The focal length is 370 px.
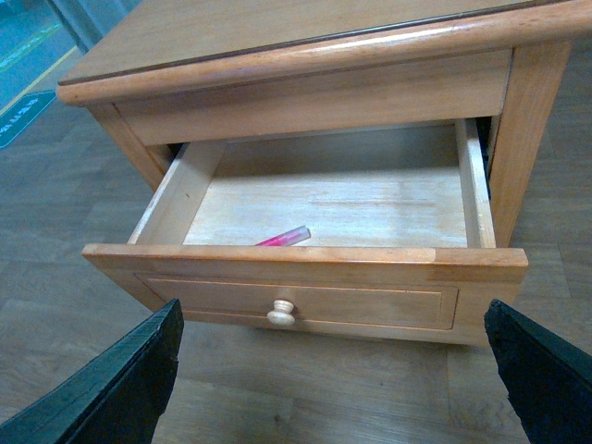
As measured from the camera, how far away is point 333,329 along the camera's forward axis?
36.2 centimetres

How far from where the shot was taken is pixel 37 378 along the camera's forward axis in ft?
2.558

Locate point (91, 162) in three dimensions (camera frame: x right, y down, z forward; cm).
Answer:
(-70.8, -22.2, 126.0)

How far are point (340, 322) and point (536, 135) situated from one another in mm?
245

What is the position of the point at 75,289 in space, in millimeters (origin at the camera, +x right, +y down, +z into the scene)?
(-550, 158, 909)

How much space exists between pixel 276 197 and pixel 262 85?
0.575 feet

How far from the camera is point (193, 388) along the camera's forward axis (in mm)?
667

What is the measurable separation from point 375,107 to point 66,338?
849 millimetres

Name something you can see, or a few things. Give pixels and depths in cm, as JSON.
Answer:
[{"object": "pink marker", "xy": [284, 237], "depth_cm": 43.3}]

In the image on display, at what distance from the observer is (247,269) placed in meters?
0.306

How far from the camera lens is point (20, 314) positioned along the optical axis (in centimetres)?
90.5

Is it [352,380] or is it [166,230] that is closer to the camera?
[166,230]

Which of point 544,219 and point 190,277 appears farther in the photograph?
point 544,219

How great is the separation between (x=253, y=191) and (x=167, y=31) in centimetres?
21.2

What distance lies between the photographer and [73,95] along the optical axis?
37.5 cm

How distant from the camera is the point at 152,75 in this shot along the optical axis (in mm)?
342

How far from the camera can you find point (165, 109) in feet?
1.252

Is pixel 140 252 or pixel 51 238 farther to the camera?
pixel 51 238
